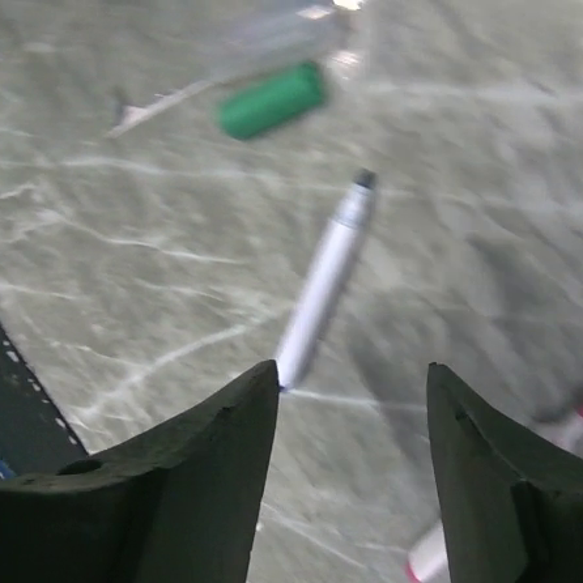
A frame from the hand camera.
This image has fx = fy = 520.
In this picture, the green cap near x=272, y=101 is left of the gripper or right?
Left, as far as I can tell.
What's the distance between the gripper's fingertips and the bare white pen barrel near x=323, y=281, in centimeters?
3.8 centimeters away.
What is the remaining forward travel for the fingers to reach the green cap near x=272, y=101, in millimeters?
Approximately 54 millimeters.
